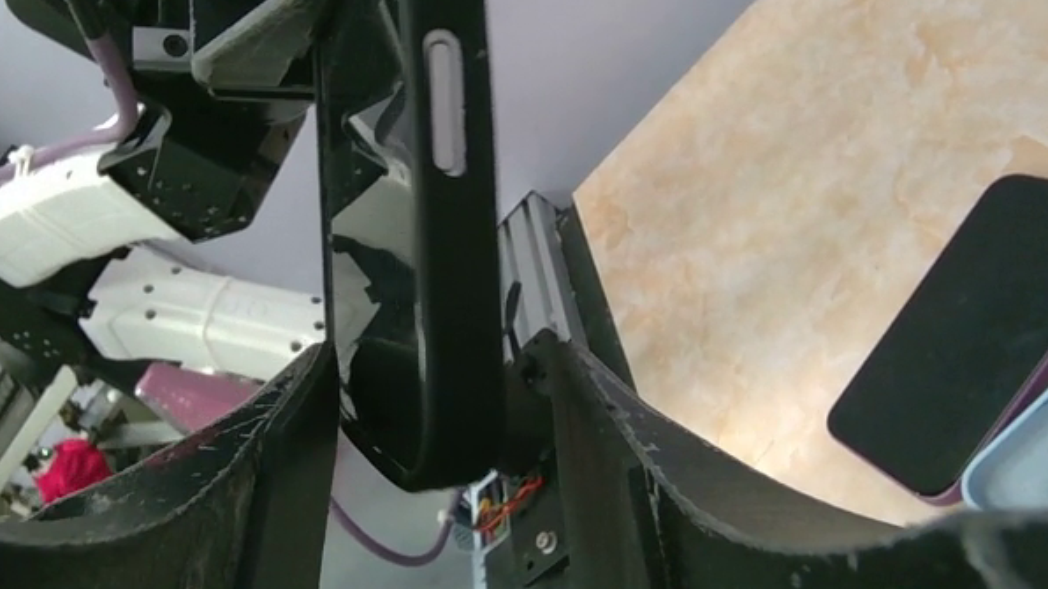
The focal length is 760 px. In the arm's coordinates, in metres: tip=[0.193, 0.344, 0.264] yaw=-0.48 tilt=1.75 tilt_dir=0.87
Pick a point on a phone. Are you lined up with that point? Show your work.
Phone: pixel (1045, 248)
Spot straight below the gripper: (448, 357)
Offset right in the picture ~ 0.106 m
Offset up in the picture ~ 0.149 m
Picture right, in the arm's axes = (cos(yaw), sin(yaw)) = (cos(-0.48), sin(-0.48)) = (0.887, -0.462)
Picture up, in the arm's axes = (-sin(yaw), cos(yaw)) = (0.462, 0.887)
Move = offset right * picture right + offset up * picture up = 0.106 * (0.887, -0.462) + 0.149 * (0.462, 0.887) = (0.163, 0.083) m
Target = tip + move = (0.193, 0.344) + (0.163, 0.083) = (0.356, 0.427) m
Length of the move = sqrt(0.163**2 + 0.083**2) = 0.183 m
Lined up (within 0.02 m)? 0.183 >= 0.02, so no
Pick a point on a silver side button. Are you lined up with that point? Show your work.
Silver side button: pixel (443, 50)
Spot straight below the gripper: (448, 357)
Offset right in the picture ~ 0.051 m
Offset up in the picture ~ -0.015 m, ignoring height (the point only appears above the landing spot because of the viewpoint)
Picture right, in the arm's axes = (cos(yaw), sin(yaw)) = (cos(-0.48), sin(-0.48)) = (0.887, -0.462)
Picture up, in the arm's axes = (-sin(yaw), cos(yaw)) = (0.462, 0.887)
Move = offset right * picture right + offset up * picture up = 0.051 * (0.887, -0.462) + (-0.015) * (0.462, 0.887) = (0.038, -0.037) m
Target = tip + move = (0.193, 0.344) + (0.038, -0.037) = (0.231, 0.307) m
Length of the move = sqrt(0.038**2 + (-0.037)**2) = 0.053 m
Lined up (within 0.02 m)? 0.053 >= 0.02, so no
